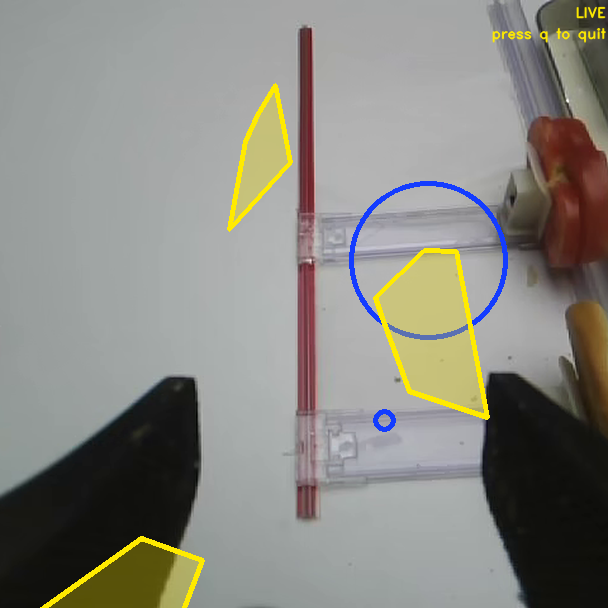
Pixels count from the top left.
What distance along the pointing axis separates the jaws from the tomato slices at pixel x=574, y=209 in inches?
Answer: 8.6 in
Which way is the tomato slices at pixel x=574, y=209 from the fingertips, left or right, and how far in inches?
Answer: Right 5.0 in
